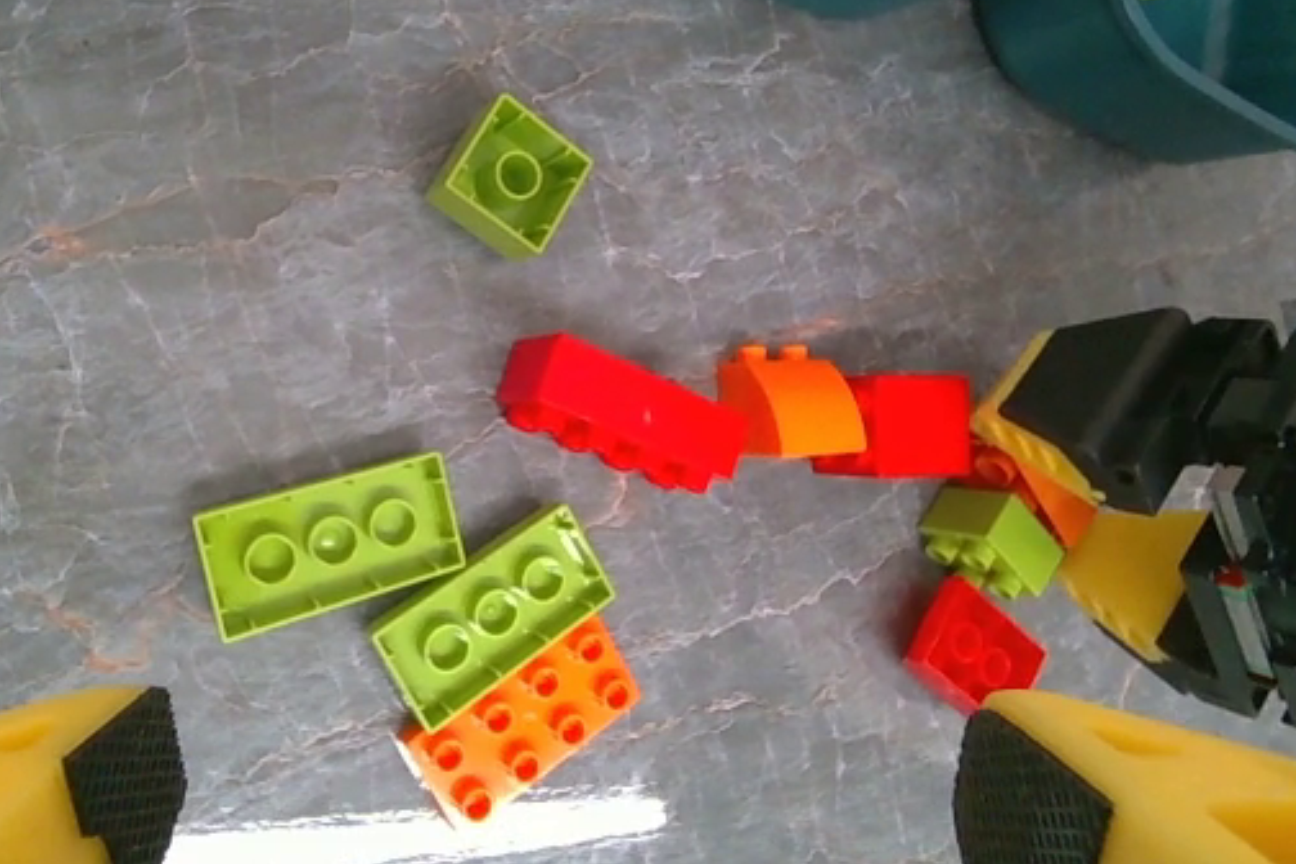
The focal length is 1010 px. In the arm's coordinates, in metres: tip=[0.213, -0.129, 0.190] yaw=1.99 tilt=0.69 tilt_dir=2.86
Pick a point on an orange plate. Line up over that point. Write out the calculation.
Orange plate: pixel (518, 708)
Spot straight below the gripper: (247, 548)
Offset right in the picture ≈ 0.071 m
Offset up in the picture ≈ -0.048 m
Picture right, in the arm's axes = (cos(yaw), sin(yaw)) = (cos(1.99), sin(1.99)) = (-0.407, 0.913)
Picture up, in the arm's axes = (-sin(yaw), cos(yaw)) = (-0.913, -0.407)
Move = offset right × picture right + offset up × picture up = 0.071 × (-0.407, 0.913) + (-0.048) × (-0.913, -0.407) = (0.015, 0.084) m
Goal = tip + move = (0.213, -0.129) + (0.015, 0.084) = (0.228, -0.045) m
Distance to move = √(0.015² + 0.084²) = 0.085 m
Lined up to begin with (within 0.02 m)? 0.085 ≥ 0.02, so no
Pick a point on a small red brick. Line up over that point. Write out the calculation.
Small red brick: pixel (973, 644)
Spot straight below the gripper: (247, 548)
Offset right in the picture ≈ 0.228 m
Offset up in the picture ≈ -0.046 m
Picture right, in the arm's axes = (cos(yaw), sin(yaw)) = (cos(1.99), sin(1.99)) = (-0.407, 0.913)
Picture up, in the arm's axes = (-sin(yaw), cos(yaw)) = (-0.913, -0.407)
Move = offset right × picture right + offset up × picture up = 0.228 × (-0.407, 0.913) + (-0.046) × (-0.913, -0.407) = (-0.051, 0.227) m
Goal = tip + move = (0.213, -0.129) + (-0.051, 0.227) = (0.162, 0.098) m
Distance to move = √((-0.051)² + 0.227²) = 0.233 m
Lined up to begin with (within 0.02 m)? 0.233 ≥ 0.02, so no
